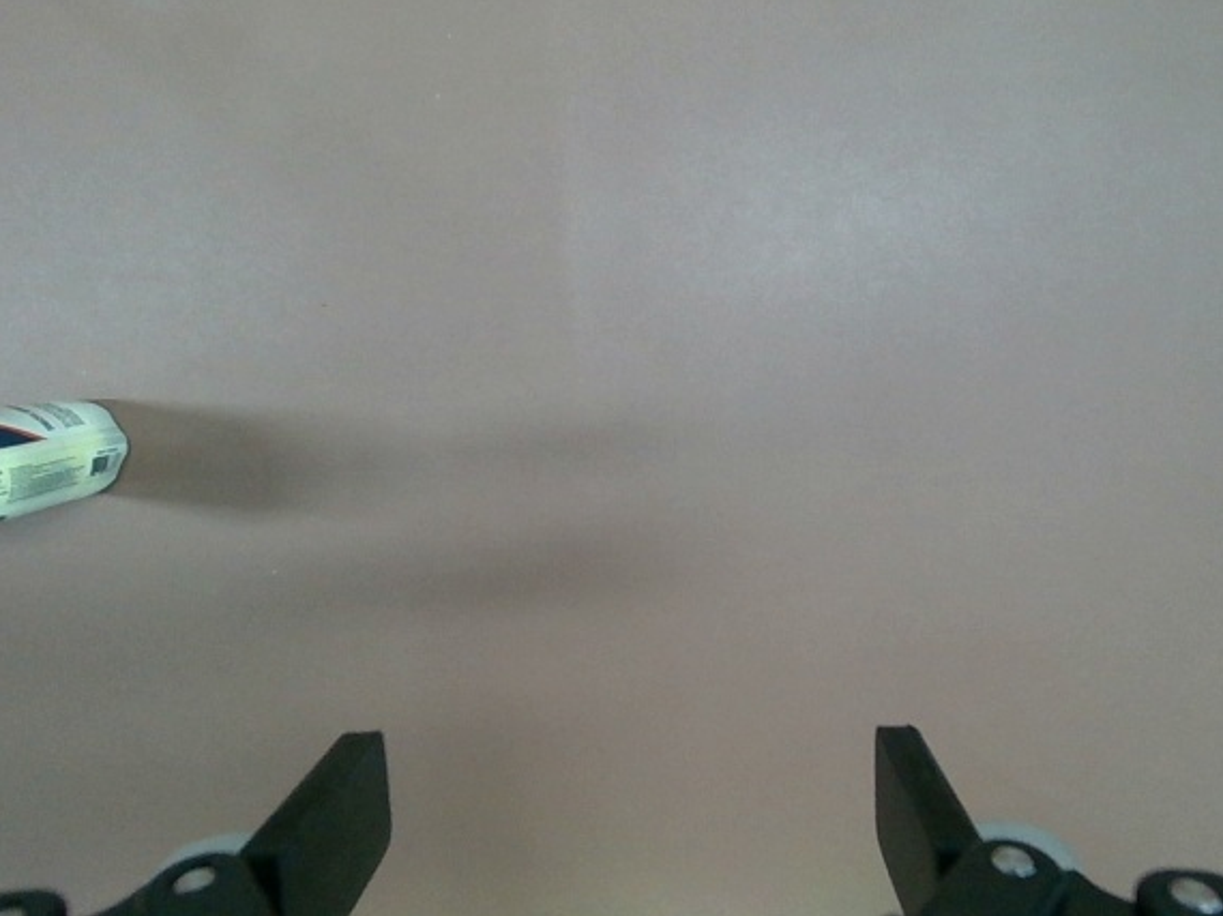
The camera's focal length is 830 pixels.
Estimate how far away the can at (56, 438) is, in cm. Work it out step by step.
Physical size ≈ 7.0 cm
Opposite edges: (51, 402), (66, 503)
Apparent size = √((66 − 51)² + (503 − 402)²) = 102 px
Distance = focal length × physical size ÷ apparent size = 830 × 7.0 ÷ 102 = 57.0 cm
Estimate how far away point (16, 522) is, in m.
0.623
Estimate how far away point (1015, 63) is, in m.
0.574
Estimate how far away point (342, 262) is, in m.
0.598
